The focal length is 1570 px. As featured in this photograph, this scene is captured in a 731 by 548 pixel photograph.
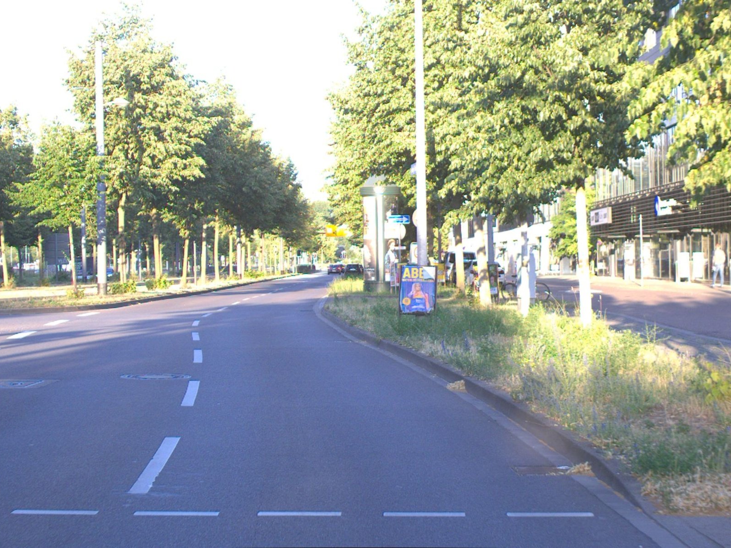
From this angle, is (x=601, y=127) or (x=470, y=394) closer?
(x=470, y=394)

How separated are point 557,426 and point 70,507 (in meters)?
4.68

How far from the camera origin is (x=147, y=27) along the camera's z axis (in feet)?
196

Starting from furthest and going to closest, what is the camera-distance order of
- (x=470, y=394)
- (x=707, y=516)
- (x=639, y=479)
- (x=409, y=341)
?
(x=409, y=341)
(x=470, y=394)
(x=639, y=479)
(x=707, y=516)

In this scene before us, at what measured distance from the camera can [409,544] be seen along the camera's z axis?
8256 mm

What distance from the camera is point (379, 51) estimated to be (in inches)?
1466

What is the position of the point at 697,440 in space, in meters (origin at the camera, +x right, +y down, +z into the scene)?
(2.42, 1.21, 11.43)

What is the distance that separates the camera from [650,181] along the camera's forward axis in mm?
21869

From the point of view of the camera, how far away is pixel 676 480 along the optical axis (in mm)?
9627

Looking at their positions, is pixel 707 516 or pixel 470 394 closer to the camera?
pixel 707 516

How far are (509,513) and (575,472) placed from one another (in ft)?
6.00

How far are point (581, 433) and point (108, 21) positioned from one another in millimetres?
49775

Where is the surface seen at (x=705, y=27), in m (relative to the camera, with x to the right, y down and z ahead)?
(2.58, -1.86, 11.90)

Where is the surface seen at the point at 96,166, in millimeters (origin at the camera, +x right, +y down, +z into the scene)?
(-8534, -3392, 49609)

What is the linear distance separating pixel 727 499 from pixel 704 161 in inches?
140

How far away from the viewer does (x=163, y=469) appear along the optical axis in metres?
11.0

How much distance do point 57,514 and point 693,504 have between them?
3.69 meters

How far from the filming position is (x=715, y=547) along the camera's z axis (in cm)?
809

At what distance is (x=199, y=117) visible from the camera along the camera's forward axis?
58933 millimetres

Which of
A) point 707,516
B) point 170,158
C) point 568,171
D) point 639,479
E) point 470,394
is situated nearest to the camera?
point 707,516

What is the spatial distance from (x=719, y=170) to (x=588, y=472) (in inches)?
148

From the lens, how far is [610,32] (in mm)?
20985

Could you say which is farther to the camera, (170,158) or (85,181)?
(170,158)
